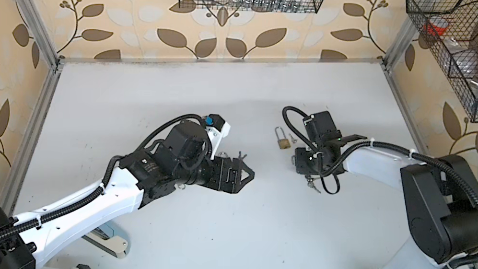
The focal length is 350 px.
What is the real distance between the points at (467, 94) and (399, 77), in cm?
62.3
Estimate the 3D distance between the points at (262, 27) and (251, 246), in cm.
66.6
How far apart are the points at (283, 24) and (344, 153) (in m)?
0.593
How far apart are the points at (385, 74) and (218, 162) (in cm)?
81.1
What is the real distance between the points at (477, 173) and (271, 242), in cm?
54.7
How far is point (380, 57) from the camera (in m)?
1.260
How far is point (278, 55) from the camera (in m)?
1.247
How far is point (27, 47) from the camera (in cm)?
112.4
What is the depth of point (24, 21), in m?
1.103
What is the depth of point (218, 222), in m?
0.874
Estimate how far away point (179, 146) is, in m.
0.605
